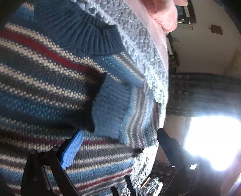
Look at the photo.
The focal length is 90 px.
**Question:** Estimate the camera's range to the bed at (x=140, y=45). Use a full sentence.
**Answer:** From the viewpoint of this photo, the bed at (x=140, y=45) is 26 centimeters away.

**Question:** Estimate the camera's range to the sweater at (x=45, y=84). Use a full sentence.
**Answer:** From the viewpoint of this photo, the sweater at (x=45, y=84) is 8 centimeters away.

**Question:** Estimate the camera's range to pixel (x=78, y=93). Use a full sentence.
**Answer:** From the viewpoint of this photo, pixel (x=78, y=93) is 11 centimeters away.

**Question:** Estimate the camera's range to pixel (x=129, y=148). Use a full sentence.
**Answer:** From the viewpoint of this photo, pixel (x=129, y=148) is 23 centimeters away.

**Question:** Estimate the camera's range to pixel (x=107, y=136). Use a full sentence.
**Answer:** From the viewpoint of this photo, pixel (x=107, y=136) is 16 centimeters away.

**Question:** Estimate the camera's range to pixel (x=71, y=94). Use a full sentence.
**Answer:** From the viewpoint of this photo, pixel (x=71, y=94) is 11 centimeters away.

